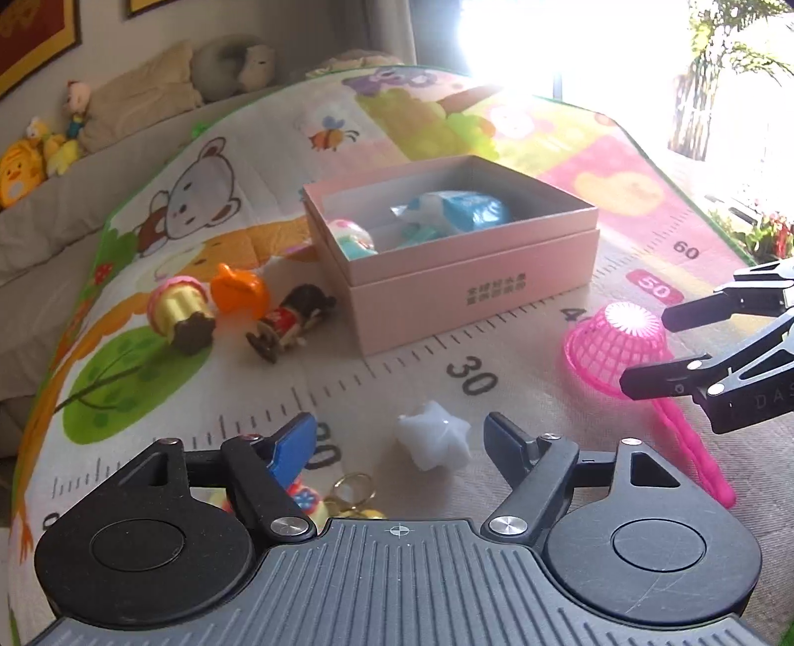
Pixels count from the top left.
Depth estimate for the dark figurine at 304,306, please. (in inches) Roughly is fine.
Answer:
10
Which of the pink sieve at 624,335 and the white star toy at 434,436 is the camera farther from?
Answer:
pink sieve
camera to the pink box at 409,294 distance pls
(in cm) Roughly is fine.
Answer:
22
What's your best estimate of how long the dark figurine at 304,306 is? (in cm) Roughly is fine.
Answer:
6
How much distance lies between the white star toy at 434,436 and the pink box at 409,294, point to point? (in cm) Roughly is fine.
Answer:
9
